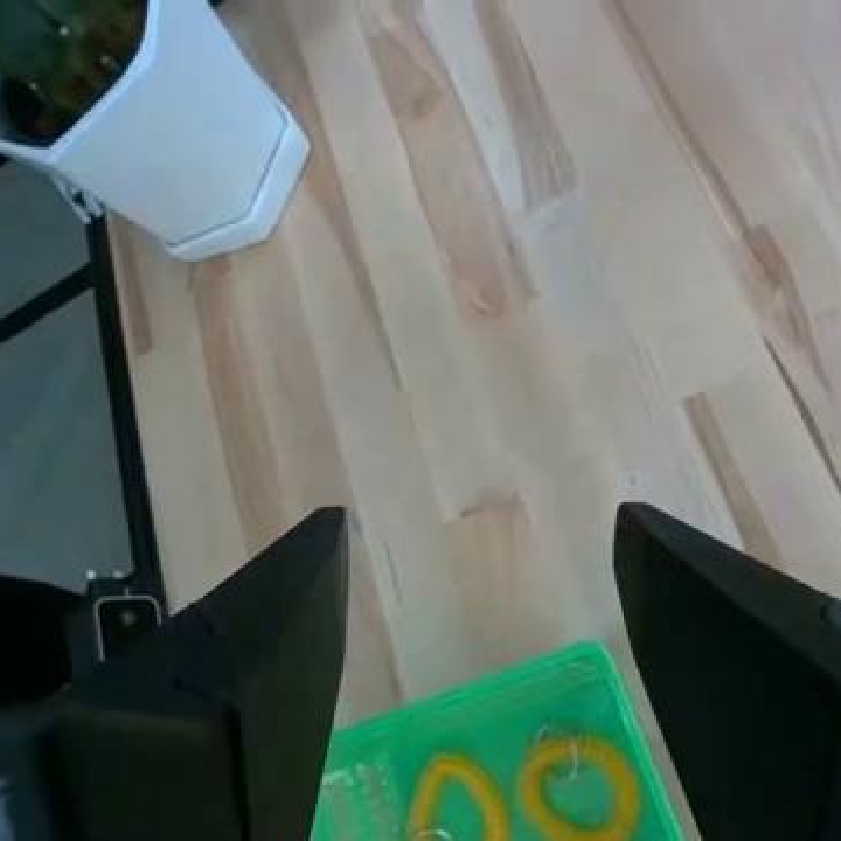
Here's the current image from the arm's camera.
Prompt: Which way should the white pot @ column 185, row 150 slide to reach the nearer side edge of the photo, right or left?
1: right 2: left
Response: 2

Prompt: To put the green tray @ column 559, row 692 at the image centre by turning the camera, should the camera turn right or left?
1: left 2: right
Response: 2

